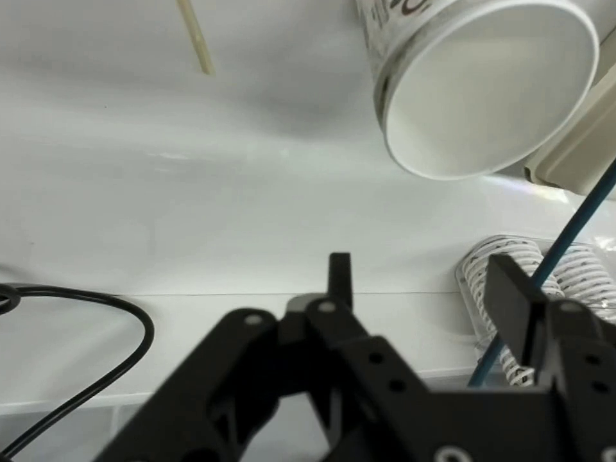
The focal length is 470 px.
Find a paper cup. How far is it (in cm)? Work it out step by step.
Position in the image: (496, 40)
Endpoints: (375, 89), (587, 89)
Size in pixels = 587 - 375 = 212 px
Actual size ≈ 8.2 cm
Depth = focal length · actual size / size in pixels = 470 · 8.2 / 212 = 18.2 cm
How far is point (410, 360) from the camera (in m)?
0.551
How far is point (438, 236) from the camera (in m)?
0.496
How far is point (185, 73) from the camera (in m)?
0.287
